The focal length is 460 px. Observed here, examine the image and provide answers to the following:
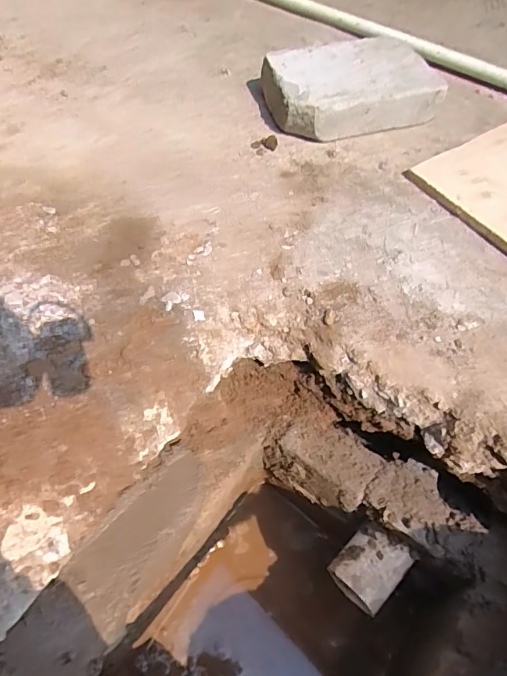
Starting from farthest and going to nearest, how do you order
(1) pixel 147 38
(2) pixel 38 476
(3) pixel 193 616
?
(1) pixel 147 38 > (3) pixel 193 616 > (2) pixel 38 476

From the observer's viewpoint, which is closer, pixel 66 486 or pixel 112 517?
pixel 66 486

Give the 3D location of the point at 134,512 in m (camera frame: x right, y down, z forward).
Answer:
(-0.164, 0.239, 0.633)

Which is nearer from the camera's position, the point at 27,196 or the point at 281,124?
the point at 27,196

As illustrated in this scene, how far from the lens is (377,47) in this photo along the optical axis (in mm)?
916

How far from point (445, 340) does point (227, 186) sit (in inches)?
17.34

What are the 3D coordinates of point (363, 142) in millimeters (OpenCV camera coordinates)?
(209, -371, 876)

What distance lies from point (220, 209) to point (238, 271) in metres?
0.138

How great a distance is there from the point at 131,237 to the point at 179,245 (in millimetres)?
80

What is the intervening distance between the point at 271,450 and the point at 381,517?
19.9 centimetres

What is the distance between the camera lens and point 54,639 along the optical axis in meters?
0.544

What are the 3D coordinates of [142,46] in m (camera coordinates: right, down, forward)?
(-0.253, -0.665, 1.053)

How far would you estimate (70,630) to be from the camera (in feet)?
1.807

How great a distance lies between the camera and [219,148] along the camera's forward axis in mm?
859

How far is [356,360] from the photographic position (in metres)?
0.626

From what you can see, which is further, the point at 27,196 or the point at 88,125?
the point at 88,125

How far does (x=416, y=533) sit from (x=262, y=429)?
0.266 meters

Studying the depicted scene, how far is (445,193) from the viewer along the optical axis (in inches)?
30.80

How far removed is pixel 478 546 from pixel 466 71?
0.987 m

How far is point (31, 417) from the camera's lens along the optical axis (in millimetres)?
546

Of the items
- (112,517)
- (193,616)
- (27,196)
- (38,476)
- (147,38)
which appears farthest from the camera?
(147,38)

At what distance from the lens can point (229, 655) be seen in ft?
2.676

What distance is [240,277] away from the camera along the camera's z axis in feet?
2.238
